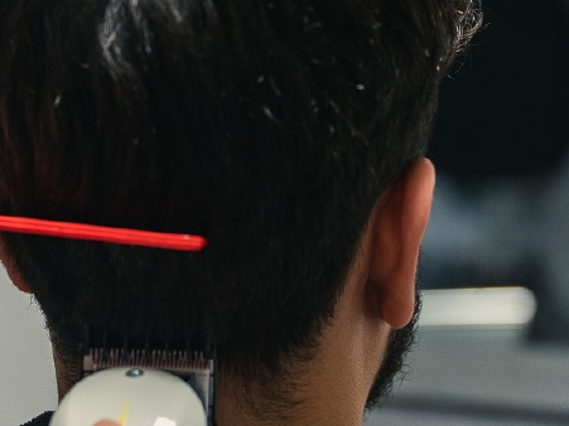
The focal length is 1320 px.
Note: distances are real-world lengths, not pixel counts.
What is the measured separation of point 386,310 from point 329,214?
0.08 meters

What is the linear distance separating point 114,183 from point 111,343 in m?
0.09

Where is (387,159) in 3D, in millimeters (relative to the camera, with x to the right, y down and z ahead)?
(50, -27, 660)

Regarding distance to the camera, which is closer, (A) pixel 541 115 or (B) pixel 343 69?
(B) pixel 343 69

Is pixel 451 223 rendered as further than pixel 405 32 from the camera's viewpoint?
Yes

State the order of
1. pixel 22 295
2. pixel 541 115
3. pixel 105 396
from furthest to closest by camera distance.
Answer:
pixel 541 115, pixel 22 295, pixel 105 396

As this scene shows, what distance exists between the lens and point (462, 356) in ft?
5.32

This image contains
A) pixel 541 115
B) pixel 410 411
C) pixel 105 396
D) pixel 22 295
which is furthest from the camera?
pixel 541 115

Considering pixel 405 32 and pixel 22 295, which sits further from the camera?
pixel 22 295

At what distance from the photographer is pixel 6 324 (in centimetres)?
129

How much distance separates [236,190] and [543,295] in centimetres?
111

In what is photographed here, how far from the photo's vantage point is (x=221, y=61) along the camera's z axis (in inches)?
23.0

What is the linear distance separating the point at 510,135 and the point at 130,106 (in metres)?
1.35

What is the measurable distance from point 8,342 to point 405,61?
76 cm

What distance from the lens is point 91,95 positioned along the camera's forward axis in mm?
590

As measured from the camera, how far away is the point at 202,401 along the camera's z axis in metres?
0.60

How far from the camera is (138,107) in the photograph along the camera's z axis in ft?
1.92

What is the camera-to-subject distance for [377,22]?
24.4 inches

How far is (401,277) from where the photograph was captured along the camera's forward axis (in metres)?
0.69

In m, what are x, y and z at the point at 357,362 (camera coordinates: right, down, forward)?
(0.04, 0.08, 0.72)

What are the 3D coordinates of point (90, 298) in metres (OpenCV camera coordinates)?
(-0.10, 0.04, 0.66)

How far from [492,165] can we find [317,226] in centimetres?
130

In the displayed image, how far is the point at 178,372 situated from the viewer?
0.61m
